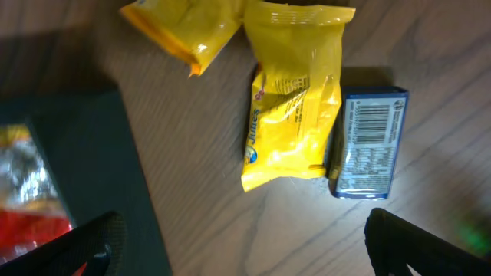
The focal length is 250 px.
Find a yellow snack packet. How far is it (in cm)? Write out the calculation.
Location: (294, 31)
Edge pixels: (251, 96), (341, 102)
Span in pixels = sqrt((341 - 251)^2 + (102 - 96)^2) = 90 px
True span: about 5.5 cm
Depth = focal length * true span / span in pixels = 250 * 5.5 / 90 = 15.3 cm
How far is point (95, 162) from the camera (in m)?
0.162
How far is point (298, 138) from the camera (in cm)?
16.1
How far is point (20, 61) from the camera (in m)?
0.193
